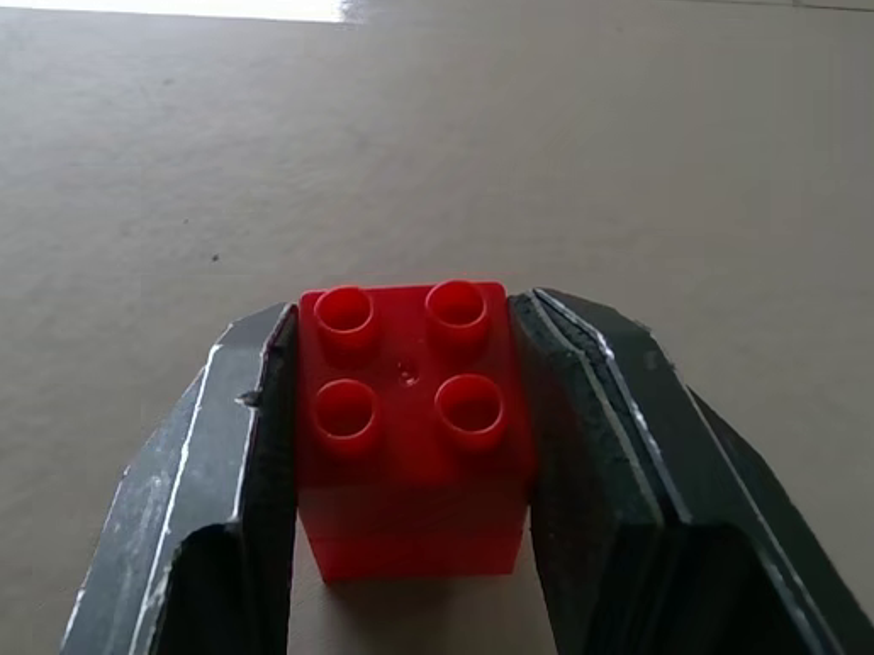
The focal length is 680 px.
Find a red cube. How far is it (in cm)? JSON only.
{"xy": [416, 450], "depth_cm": 8.1}
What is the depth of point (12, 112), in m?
0.198
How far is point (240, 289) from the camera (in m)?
0.148
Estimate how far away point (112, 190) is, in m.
0.172
